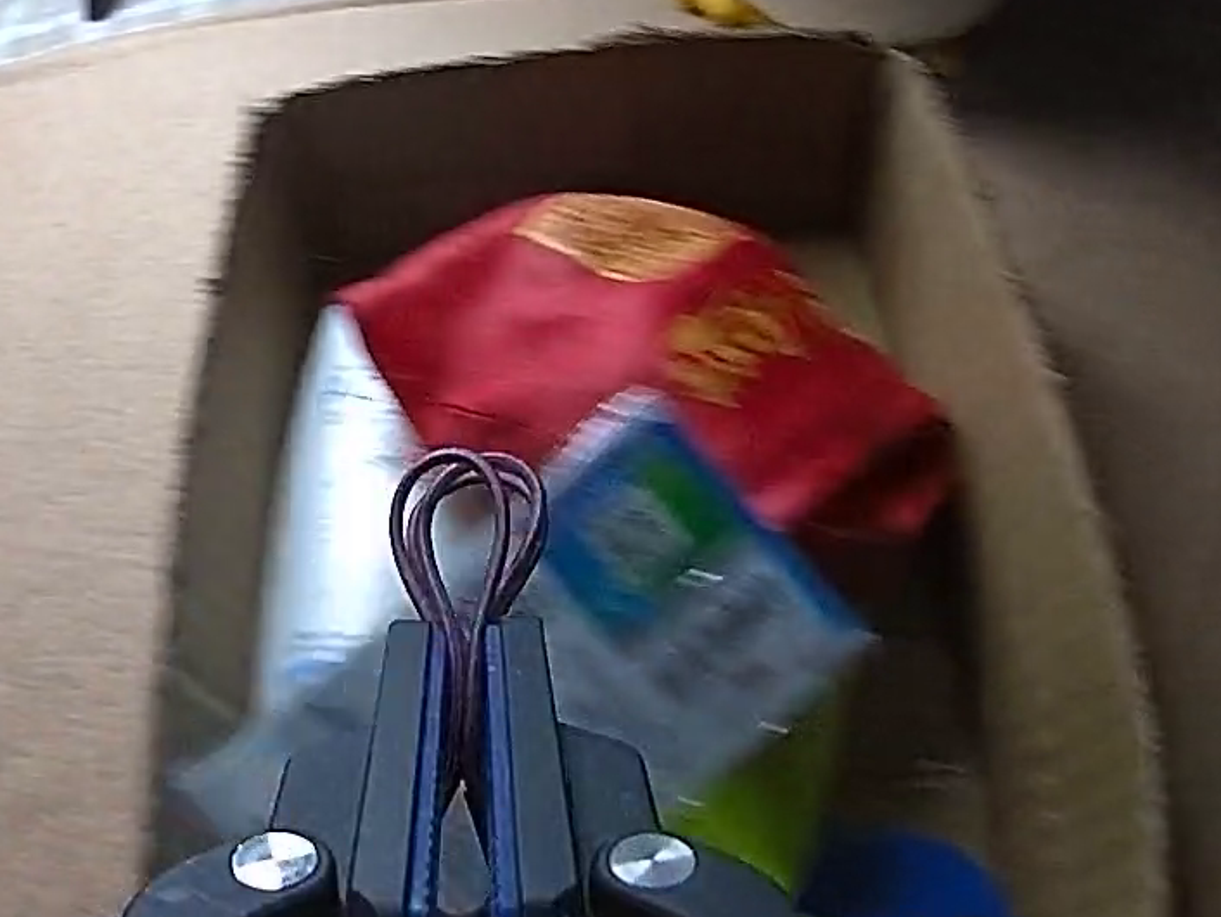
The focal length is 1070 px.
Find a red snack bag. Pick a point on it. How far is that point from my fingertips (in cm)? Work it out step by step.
Where the fingertips would meet: at (471, 670), depth ≈ 12.9 cm
Red snack bag: at (538, 310), depth ≈ 22.3 cm
Ahead = object depth - fingertip depth = 22.3 - 12.9 = 9.4 cm
Right of the fingertips ≈ 1.5 cm
Down from the fingertips ≈ -5.0 cm
Total distance = √(ahead² + right² + down²) = √(9.4² + 1.5² + (-5.0)²) = 10.8 cm
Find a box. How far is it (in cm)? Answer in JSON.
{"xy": [998, 725], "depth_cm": 19.9}
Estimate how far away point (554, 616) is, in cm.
17.2
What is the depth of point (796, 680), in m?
0.163
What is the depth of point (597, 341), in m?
0.210
